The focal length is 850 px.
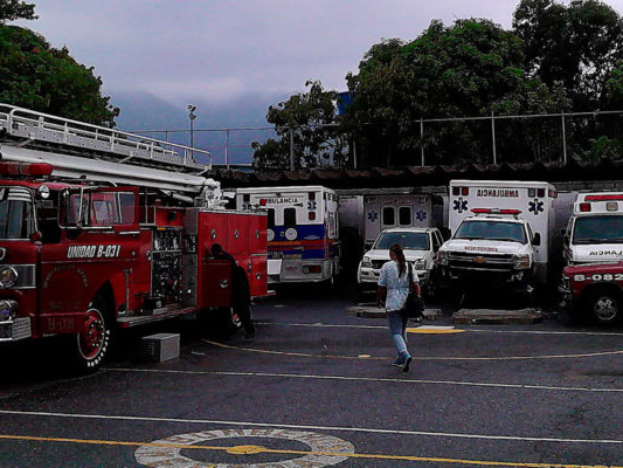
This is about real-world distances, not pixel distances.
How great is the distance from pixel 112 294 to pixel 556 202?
18.2 metres

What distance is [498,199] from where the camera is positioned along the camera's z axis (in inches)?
870

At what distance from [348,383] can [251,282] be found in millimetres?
6787

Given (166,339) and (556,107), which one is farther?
(556,107)

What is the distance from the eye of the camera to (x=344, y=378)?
436 inches

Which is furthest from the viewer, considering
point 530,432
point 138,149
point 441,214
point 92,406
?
point 441,214

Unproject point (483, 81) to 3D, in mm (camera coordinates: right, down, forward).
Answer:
(7482, -6643, 36908)

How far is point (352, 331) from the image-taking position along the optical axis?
53.2 ft

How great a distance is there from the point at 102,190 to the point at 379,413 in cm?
517

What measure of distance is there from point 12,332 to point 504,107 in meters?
29.3

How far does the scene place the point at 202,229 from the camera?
15059mm

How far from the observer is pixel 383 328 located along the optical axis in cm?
1671

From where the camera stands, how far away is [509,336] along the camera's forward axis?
50.0 ft

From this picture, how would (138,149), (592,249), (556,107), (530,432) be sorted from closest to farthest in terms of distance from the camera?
(530,432) < (138,149) < (592,249) < (556,107)

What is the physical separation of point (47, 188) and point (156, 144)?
6.19 m

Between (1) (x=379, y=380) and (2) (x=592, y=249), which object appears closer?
(1) (x=379, y=380)

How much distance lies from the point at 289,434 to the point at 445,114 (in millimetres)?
29631

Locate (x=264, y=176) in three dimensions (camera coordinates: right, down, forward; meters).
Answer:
(-1.60, -1.99, 29.24)

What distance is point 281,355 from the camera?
1328 cm

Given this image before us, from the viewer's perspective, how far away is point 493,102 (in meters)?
36.8

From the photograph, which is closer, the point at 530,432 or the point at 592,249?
the point at 530,432

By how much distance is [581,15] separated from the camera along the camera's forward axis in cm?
4815

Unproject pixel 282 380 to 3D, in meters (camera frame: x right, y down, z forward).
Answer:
(-0.38, 1.89, 10.94)
